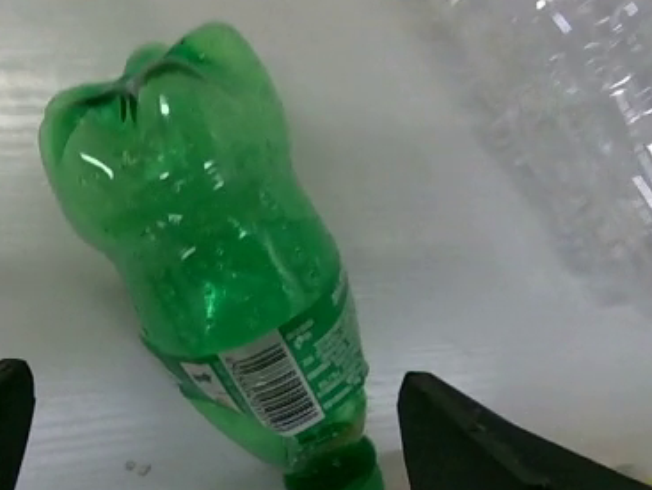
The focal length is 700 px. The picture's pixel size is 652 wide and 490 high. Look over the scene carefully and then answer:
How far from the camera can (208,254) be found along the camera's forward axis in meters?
0.166

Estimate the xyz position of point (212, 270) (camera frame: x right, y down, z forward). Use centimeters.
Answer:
(-2.8, 0.6, 16.7)

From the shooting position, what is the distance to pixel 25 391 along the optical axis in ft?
0.469

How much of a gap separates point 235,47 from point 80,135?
0.145ft

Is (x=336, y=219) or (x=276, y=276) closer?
(x=276, y=276)

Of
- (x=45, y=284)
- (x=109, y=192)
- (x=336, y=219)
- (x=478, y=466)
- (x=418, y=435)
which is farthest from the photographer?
(x=336, y=219)

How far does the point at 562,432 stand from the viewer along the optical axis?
0.905ft

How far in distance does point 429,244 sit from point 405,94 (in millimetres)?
51

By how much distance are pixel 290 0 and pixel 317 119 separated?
3.7 centimetres

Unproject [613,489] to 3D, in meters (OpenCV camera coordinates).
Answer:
(0.035, 0.030, 0.087)

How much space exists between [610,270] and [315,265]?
14.3cm

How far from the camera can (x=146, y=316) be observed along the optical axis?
178 millimetres

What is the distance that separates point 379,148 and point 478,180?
39 mm

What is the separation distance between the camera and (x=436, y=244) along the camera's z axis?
0.817ft

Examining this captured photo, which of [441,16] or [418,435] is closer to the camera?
[418,435]

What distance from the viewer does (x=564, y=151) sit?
0.261m

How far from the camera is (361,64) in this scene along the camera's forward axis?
0.765 feet

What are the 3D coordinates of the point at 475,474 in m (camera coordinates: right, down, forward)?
(0.022, 0.034, 0.102)

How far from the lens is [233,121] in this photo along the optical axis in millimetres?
164

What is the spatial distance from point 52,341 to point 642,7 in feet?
0.759

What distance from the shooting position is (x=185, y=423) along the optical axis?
0.226 metres

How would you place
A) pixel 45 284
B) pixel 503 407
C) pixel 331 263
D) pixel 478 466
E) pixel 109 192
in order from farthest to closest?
1. pixel 503 407
2. pixel 45 284
3. pixel 331 263
4. pixel 109 192
5. pixel 478 466

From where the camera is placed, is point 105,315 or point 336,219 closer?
point 105,315
